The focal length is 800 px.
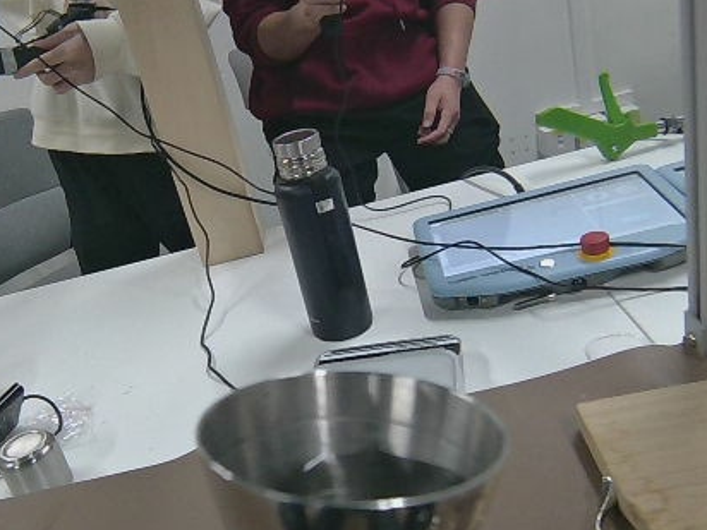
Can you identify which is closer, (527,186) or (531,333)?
(531,333)

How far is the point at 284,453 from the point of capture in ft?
0.666

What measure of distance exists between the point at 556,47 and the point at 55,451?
206.3 cm

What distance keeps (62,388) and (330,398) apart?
78.6 centimetres

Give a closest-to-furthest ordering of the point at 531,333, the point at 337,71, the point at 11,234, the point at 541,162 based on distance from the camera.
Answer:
the point at 531,333
the point at 541,162
the point at 337,71
the point at 11,234

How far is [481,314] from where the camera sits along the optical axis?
0.861m

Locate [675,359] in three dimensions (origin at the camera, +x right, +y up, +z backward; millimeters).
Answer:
(210, -62, -541)

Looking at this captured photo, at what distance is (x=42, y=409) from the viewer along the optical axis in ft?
2.818

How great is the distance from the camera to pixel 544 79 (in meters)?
2.448

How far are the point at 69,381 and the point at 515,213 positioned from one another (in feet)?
1.900

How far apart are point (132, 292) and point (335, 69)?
0.643m

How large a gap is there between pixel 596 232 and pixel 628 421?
1.360ft

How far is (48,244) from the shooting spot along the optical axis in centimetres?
221.0

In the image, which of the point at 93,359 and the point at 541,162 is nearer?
the point at 93,359

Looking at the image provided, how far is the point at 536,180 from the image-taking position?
3.767ft

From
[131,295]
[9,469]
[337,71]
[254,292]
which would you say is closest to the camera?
[9,469]

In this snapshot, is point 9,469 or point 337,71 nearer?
point 9,469

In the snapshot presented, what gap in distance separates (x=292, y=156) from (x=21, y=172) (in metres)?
1.626

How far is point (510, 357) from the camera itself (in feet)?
2.550

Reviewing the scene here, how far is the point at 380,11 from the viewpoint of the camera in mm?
1516

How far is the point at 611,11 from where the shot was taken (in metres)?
2.390

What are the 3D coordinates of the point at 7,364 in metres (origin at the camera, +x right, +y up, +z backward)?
(-0.450, -0.130, -1.005)

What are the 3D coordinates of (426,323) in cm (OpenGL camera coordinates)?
(7.8, -6.3, -86.8)
